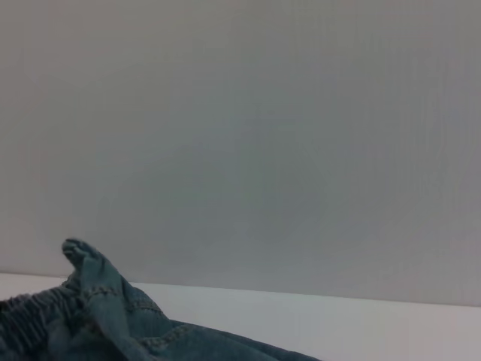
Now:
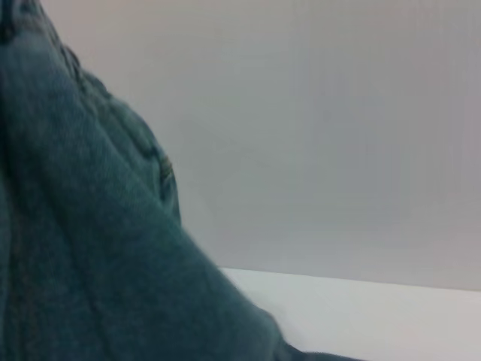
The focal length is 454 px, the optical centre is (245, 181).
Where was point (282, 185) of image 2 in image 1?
[223, 210]
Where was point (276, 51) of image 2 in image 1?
[219, 102]
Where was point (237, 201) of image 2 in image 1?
[185, 224]
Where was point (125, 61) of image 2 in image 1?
[90, 103]
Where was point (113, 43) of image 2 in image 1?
[80, 87]
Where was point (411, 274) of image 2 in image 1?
[328, 284]
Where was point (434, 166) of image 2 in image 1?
[341, 196]
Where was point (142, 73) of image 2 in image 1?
[104, 113]
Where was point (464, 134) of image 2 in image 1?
[363, 172]
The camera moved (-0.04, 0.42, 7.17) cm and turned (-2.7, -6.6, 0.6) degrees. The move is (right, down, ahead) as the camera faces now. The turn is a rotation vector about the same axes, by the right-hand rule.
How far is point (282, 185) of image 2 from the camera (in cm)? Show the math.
Same point in image 1: (223, 210)
Lens distortion: small
Corrected for the turn = (223, 210) rotated by (2.7, 6.6, -0.6) degrees = (276, 189)
Parallax in x = 276 − 282 = -6 px, too small to triangulate
Depth by eye ≈ 37.3 cm
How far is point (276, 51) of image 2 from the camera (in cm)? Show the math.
Same point in image 1: (219, 102)
Lens distortion: small
Corrected for the turn = (219, 102) rotated by (2.7, 6.6, -0.6) degrees = (270, 80)
Parallax in y = 80 − 51 = 29 px
Pixels from centre = 80 − 181 = -101 px
Depth = (focal length × move down − pixels from centre × move ahead) / parallax = (454 × 0.42 − (-101) × 7.17) / 29 = (190.68 − (-724.17)) / 29 = 914.85 / 29 = 31.5 cm
